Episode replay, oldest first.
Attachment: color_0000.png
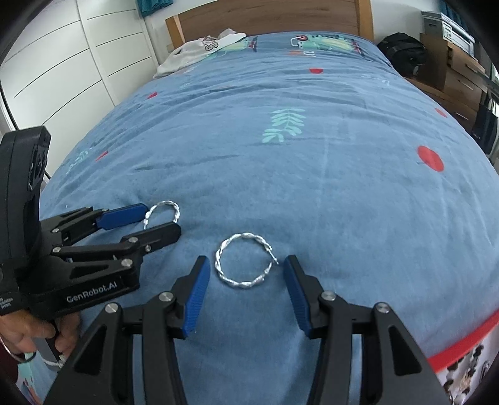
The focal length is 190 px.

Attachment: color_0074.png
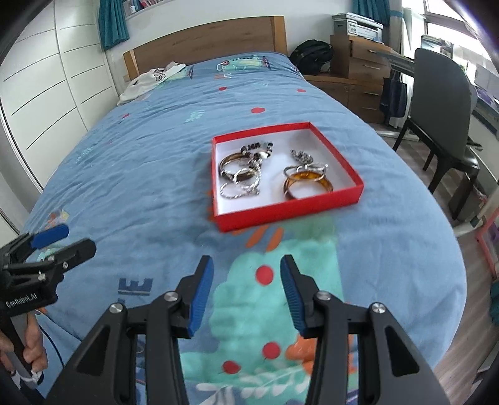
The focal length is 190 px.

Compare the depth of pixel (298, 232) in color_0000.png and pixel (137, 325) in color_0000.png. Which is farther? Pixel (298, 232) in color_0000.png.
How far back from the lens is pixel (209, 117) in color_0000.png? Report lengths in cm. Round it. About 27 cm.
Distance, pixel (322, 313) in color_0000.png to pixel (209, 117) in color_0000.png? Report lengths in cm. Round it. About 29 cm.
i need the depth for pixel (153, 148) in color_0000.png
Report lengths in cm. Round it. About 25 cm.
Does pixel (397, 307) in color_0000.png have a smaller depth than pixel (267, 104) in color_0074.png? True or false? True.
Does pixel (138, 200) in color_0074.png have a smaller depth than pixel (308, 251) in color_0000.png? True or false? False.
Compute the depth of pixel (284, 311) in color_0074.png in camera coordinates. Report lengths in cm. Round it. About 18 cm.
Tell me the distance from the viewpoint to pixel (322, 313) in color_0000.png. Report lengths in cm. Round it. About 7 cm.
